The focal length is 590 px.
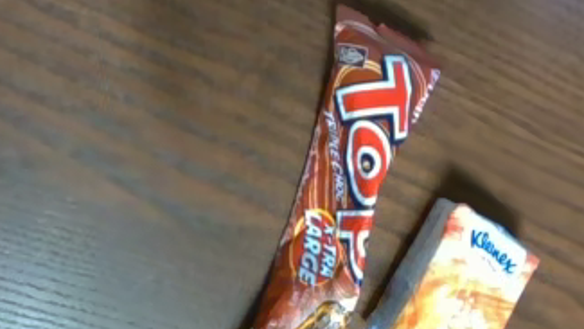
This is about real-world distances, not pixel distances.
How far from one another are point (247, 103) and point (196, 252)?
0.066 meters

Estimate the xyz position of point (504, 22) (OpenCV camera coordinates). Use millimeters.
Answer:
(100, -66, 272)

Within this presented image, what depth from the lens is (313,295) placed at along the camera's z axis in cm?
23.6

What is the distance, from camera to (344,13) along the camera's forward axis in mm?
236

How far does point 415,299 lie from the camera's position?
23.6 centimetres

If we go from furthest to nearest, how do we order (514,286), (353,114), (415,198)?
(415,198) → (514,286) → (353,114)

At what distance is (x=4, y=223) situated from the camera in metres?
0.231

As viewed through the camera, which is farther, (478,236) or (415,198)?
(415,198)

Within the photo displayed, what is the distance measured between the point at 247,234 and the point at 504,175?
128mm

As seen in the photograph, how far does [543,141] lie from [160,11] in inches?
7.37

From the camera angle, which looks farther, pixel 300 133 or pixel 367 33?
pixel 300 133

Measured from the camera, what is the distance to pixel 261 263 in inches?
10.02

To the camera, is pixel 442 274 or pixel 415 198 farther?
pixel 415 198

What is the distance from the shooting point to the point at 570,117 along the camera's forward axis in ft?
0.933

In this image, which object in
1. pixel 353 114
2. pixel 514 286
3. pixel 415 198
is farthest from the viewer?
pixel 415 198

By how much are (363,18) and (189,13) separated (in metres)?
0.070

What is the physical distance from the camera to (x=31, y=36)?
0.751 feet

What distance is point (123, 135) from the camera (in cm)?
23.8

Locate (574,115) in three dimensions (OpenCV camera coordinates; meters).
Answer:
(0.141, -0.024, 0.285)

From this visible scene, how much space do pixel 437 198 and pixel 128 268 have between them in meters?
0.141

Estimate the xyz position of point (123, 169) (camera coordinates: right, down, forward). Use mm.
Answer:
(-67, 3, 239)

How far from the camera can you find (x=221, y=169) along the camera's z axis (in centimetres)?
24.8

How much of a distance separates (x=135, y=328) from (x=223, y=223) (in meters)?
0.057
